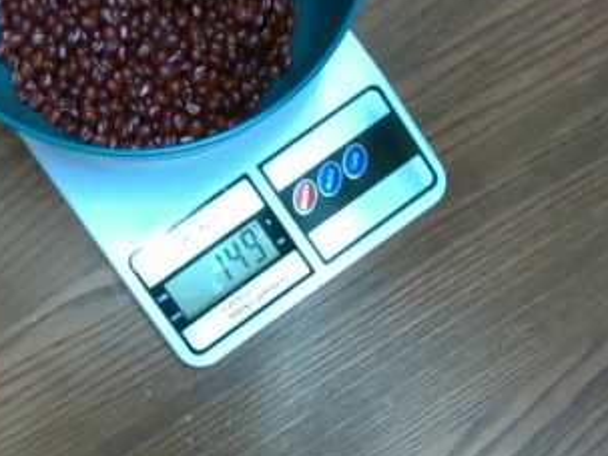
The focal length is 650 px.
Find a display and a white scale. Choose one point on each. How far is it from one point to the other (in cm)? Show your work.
Display: pixel (231, 264), depth ≈ 30.3 cm
White scale: pixel (225, 225), depth ≈ 30.1 cm
Gap in the image plane ≈ 1.8 cm
Depth gap = 30.3 - 30.1 = 0.2 cm
Distance = √(gap in the image plane² + depth gap²) = √(1.8² + 0.2²) = 1.8 cm
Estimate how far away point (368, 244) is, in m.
0.307
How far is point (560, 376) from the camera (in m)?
0.320
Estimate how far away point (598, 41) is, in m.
0.327
